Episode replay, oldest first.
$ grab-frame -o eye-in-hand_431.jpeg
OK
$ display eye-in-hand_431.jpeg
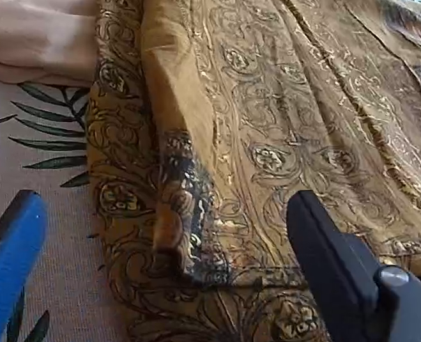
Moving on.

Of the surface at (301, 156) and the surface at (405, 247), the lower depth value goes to the surface at (405, 247).
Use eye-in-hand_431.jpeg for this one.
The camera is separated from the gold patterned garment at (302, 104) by 234 mm.
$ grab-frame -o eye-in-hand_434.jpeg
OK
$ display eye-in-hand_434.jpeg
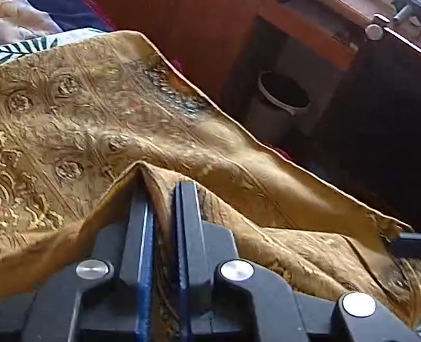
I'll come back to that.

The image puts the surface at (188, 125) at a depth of 289 mm.
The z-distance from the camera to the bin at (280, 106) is 1389 mm.
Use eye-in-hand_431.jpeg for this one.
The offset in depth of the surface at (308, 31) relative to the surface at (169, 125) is 131 mm.
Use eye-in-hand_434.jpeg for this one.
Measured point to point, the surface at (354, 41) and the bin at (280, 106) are 370 mm apart.
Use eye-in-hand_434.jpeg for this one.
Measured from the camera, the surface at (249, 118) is 1510 mm away.
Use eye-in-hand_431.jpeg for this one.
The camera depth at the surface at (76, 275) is 142 mm.
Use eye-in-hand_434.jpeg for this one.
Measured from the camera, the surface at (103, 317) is 72 mm away.
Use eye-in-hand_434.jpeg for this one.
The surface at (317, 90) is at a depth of 1450 mm.
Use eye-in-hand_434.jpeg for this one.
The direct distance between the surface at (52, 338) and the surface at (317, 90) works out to 1491 mm.
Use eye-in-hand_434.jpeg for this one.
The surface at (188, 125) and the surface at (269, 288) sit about 221 mm from each other.
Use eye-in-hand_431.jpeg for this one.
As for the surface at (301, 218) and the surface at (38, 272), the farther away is the surface at (38, 272).
